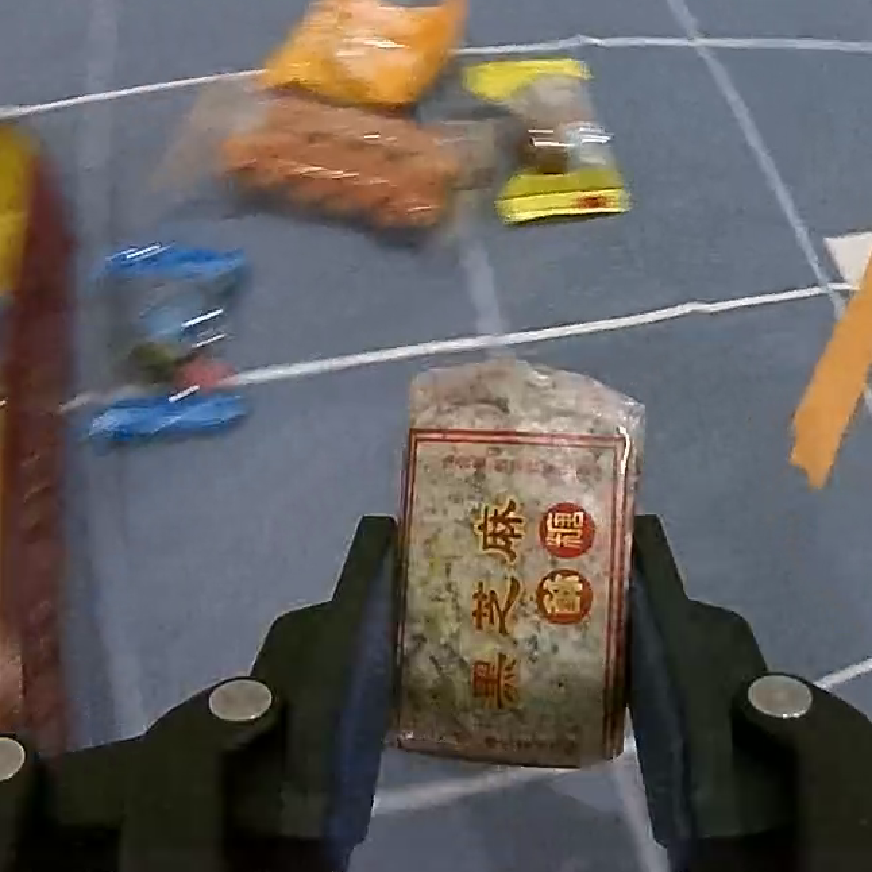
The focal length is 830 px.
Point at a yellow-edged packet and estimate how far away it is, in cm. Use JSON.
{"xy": [555, 149], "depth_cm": 27.1}
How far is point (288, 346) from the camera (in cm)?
24.6
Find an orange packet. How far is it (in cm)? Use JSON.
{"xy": [369, 43], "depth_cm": 27.7}
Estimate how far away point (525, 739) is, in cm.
10.1
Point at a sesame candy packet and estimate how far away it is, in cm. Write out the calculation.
Position in the image: (516, 562)
Edge pixels: (402, 556), (632, 570)
Size in the image = sqrt((632 - 402)^2 + (570 - 556)^2) = 230 px
Actual size ≈ 3.0 cm
Distance from the camera = focal length * actual size / size in the image = 830 * 3.0 / 230 = 10.8 cm
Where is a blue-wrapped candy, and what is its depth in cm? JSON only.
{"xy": [165, 332], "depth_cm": 23.2}
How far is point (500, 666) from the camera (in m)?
0.10
